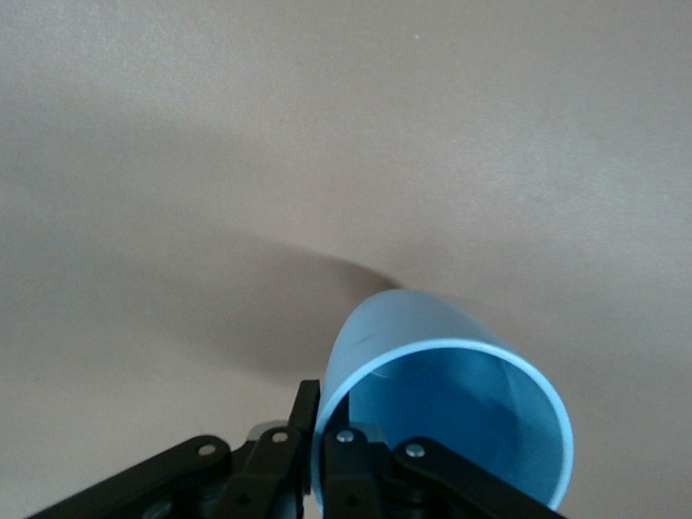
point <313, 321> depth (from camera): 23.0 cm.
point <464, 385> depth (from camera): 19.3 cm.
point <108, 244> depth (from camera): 21.8 cm.
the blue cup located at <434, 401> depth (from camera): 19.7 cm.
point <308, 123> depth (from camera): 20.6 cm.
